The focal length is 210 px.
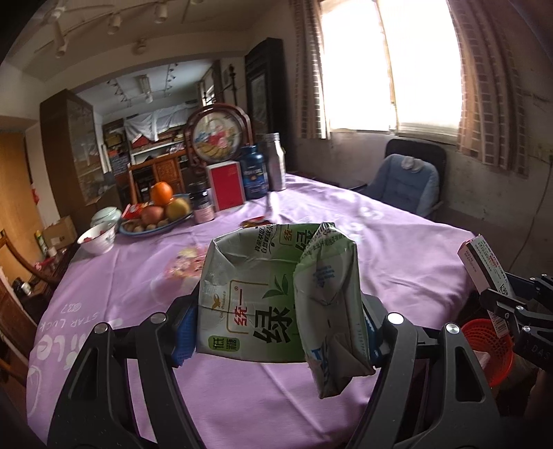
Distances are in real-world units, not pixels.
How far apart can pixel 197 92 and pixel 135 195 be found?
13.659ft

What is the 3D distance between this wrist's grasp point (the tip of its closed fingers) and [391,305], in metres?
0.209

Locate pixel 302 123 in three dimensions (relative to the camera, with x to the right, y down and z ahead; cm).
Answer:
(18.5, -72.2, 143.7)

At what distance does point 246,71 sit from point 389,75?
1687mm

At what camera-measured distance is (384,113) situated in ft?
3.490

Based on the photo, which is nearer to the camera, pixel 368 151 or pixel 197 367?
pixel 197 367

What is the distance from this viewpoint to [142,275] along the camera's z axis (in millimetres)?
379

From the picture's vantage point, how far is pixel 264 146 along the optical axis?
2.404 ft

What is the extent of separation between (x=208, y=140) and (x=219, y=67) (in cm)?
328.7

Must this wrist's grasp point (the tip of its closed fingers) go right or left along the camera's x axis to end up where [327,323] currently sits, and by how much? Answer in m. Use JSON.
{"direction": "right", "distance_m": 0.020}

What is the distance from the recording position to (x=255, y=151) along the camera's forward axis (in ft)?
2.289

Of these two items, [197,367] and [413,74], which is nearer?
[197,367]

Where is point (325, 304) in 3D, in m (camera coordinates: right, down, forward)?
(0.019, 0.033, 0.079)

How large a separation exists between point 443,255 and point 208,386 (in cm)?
42.4

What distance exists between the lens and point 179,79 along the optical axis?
3.229 metres

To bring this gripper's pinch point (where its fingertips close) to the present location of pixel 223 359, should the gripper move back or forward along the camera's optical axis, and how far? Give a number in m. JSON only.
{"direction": "forward", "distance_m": 0.081}

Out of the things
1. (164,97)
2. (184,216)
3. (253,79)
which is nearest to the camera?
(184,216)

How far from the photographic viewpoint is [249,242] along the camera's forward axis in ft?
0.352

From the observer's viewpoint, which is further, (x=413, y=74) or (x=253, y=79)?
(x=253, y=79)

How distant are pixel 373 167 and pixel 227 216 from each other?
3.685 feet

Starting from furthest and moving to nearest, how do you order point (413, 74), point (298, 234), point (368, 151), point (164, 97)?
point (164, 97) → point (368, 151) → point (413, 74) → point (298, 234)

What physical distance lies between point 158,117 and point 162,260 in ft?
16.645

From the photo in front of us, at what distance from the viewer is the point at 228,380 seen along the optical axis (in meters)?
0.184

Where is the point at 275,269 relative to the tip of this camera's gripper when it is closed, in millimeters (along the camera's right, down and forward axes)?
(0, -11, -25)

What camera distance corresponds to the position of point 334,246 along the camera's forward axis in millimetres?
82

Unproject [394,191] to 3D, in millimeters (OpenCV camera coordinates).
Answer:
(683, -172, 1092)

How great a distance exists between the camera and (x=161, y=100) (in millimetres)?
3841
